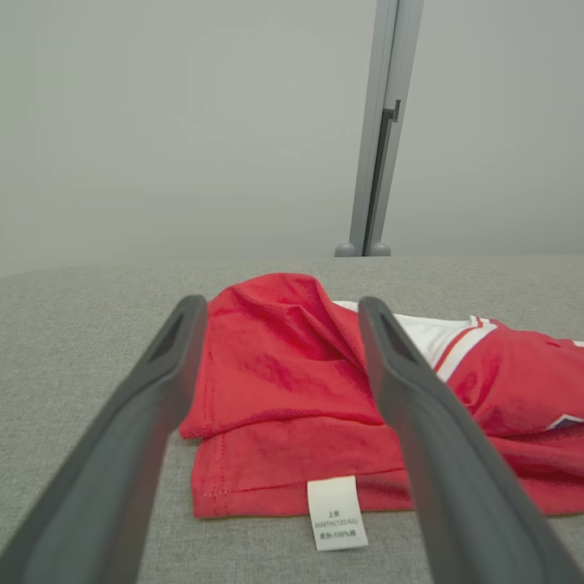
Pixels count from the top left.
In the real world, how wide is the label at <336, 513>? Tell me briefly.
Maybe 2.6 cm.
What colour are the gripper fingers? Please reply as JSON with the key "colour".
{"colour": "dark grey"}
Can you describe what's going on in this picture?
A red and white garment lies folded and rumpled on a grey fabric-like surface, with a white tag sticking out at its near edge. Two dark grey gripper fingers reach in from the bottom of the picture. Behind the surface are pale panels with a metal post between them.
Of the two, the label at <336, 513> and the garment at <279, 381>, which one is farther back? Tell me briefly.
That's the garment.
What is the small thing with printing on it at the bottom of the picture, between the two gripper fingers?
It is a white clothing label with dark printed text.
